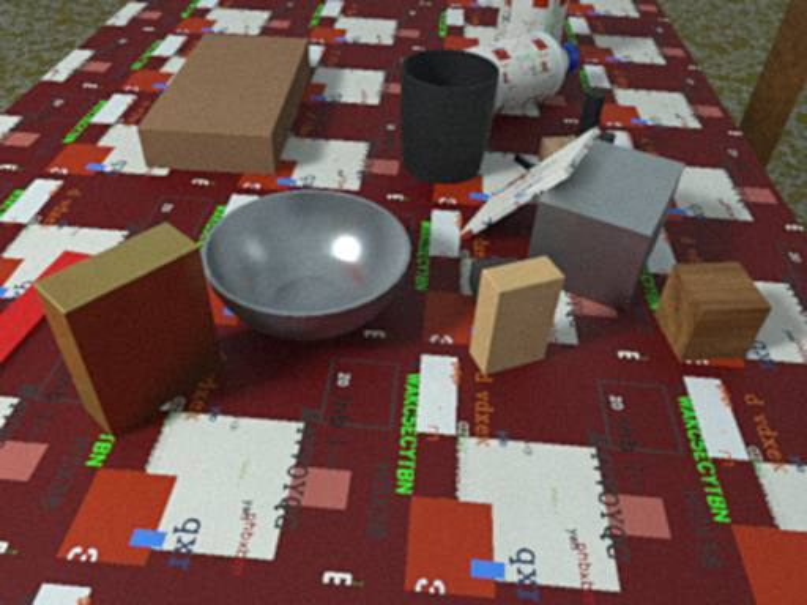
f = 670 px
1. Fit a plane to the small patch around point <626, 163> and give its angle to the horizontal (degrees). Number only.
0
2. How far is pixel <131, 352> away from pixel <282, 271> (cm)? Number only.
14.8
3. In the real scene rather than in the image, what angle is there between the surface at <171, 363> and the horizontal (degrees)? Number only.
90
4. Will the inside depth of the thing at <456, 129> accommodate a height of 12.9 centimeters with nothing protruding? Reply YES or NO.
NO
